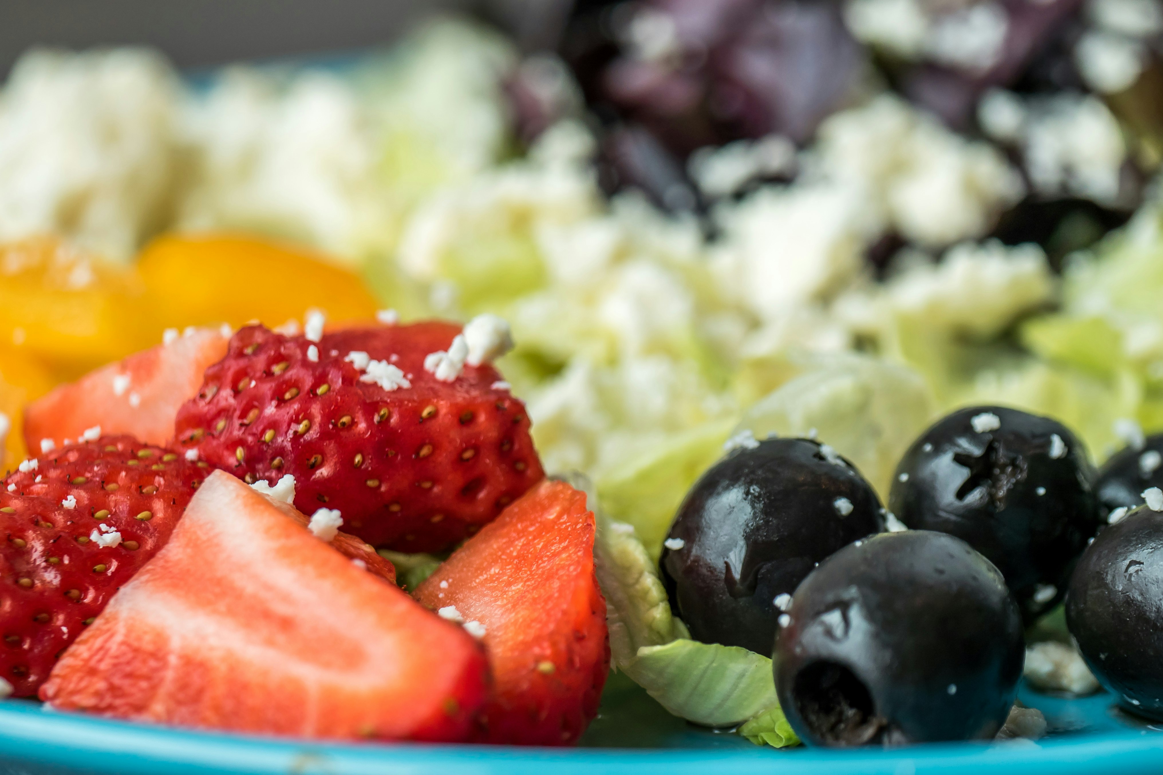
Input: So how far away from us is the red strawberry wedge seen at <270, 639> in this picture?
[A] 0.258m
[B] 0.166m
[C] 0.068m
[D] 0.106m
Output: D
